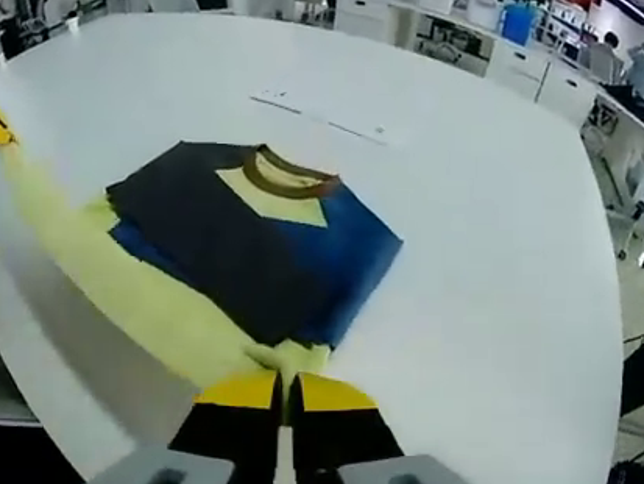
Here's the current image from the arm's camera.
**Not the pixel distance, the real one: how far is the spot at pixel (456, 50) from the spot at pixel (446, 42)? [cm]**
I'd say 16.4 centimeters.

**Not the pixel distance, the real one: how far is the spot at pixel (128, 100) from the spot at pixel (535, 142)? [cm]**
I'd say 89.3 centimeters.

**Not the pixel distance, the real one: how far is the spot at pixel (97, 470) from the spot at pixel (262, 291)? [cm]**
I'd say 23.1 centimeters.

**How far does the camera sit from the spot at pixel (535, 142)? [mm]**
That's 613 millimeters.

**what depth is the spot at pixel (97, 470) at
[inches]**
About 6.8 inches.

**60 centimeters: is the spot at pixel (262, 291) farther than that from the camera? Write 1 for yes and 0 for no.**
0

